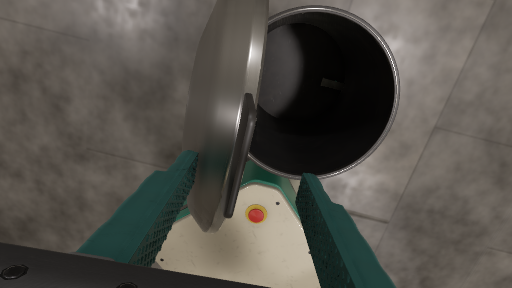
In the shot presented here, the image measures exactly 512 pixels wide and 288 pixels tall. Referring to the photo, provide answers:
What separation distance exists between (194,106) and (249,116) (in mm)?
81

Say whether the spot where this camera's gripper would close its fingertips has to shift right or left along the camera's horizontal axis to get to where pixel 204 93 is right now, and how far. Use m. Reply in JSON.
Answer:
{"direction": "left", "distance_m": 0.030}

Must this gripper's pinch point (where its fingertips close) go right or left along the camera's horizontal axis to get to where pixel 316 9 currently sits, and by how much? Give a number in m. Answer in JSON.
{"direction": "right", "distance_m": 0.082}

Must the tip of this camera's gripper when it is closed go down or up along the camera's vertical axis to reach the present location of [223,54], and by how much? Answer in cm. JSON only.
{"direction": "up", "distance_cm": 8.0}

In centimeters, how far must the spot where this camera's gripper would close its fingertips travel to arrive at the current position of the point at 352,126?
38.2

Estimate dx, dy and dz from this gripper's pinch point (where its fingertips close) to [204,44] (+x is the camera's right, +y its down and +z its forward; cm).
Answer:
(-3.4, -10.1, 1.9)

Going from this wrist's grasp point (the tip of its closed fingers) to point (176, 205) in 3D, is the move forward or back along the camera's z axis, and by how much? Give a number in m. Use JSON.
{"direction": "back", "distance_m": 0.058}

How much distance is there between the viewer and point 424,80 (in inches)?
28.33

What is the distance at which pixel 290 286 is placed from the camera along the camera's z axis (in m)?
0.69

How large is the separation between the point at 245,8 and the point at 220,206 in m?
0.13

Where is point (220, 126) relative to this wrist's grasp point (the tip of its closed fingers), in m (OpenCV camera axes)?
(-0.016, -0.035, -0.025)

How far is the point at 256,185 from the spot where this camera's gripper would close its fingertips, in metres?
0.41

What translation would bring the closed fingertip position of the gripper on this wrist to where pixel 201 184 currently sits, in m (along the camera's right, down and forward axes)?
(-0.033, 0.005, -0.002)

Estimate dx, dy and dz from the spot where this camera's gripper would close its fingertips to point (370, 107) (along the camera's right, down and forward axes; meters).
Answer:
(0.200, -0.086, 0.289)

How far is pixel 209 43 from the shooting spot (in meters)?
0.21

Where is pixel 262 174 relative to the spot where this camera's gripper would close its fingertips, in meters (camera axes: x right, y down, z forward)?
(0.020, 0.043, 0.436)

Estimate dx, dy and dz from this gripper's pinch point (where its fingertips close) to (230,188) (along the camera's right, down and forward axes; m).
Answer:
(-0.009, 0.002, -0.039)

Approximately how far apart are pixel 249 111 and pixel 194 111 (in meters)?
0.08

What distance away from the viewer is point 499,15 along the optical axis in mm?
660

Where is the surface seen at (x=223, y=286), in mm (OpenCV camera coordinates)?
(-8, 35, 71)
